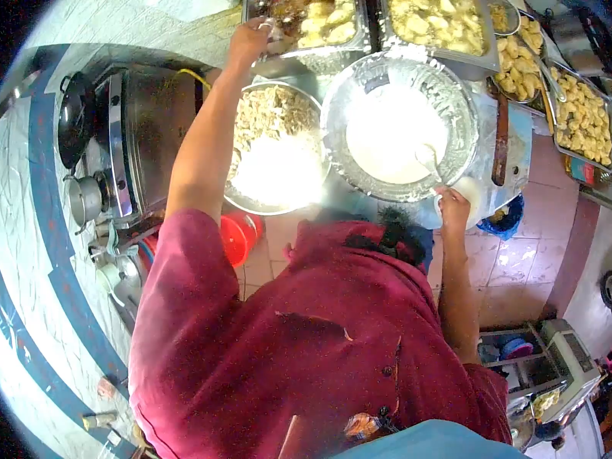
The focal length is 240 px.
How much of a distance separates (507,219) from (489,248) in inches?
13.26

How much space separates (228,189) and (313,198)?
0.272 meters

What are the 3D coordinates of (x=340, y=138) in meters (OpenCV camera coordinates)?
(0.082, -0.226, 0.548)

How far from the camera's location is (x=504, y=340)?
1.260 metres

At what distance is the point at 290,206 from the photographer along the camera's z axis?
73.6cm

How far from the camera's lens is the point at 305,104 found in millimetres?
579

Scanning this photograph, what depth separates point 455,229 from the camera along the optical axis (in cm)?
39.3

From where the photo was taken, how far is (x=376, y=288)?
298 millimetres

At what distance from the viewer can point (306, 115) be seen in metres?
0.582

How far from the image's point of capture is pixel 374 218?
66.5 cm

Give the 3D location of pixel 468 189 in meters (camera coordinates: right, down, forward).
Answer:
(0.468, -0.124, 0.557)

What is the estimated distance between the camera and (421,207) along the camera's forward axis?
64.0 centimetres

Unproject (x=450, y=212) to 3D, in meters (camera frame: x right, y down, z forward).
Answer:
(0.286, -0.038, 0.405)

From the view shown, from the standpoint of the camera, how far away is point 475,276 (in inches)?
49.00
